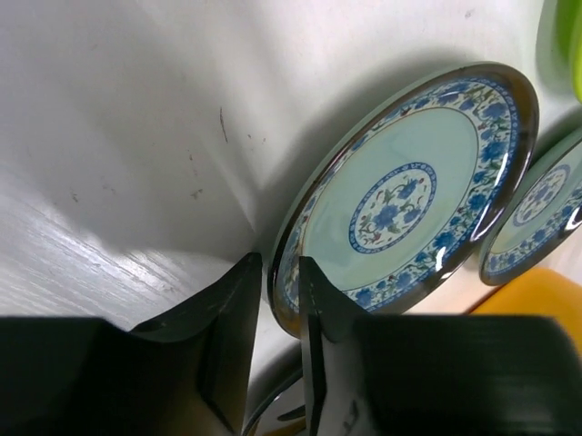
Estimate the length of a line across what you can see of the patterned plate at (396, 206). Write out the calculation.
Physical size ≈ 14.3 cm
Edge pixels: (292, 334), (511, 68)
Apparent size = √((511 - 292)² + (334 - 68)²) = 345 px
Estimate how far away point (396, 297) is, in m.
0.218
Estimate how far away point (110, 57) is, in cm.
8.2
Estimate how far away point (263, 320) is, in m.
0.180
